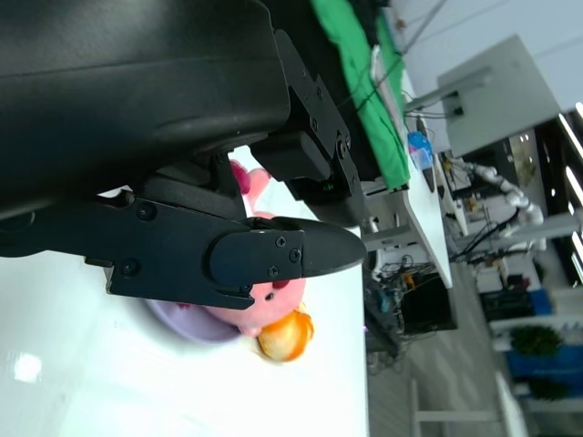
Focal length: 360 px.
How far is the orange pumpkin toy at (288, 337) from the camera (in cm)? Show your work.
Real span ≈ 7.5 cm
Opposite edges: (263, 353), (312, 324)
Apparent span = √((312 − 263)² + (353 − 324)²) = 57 px
Distance from the camera = focal length × real span / apparent span = 360 × 7.5 / 57 = 47.4 cm
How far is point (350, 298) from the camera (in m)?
0.744
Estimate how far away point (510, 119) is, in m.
1.329
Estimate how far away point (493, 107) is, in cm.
139.9
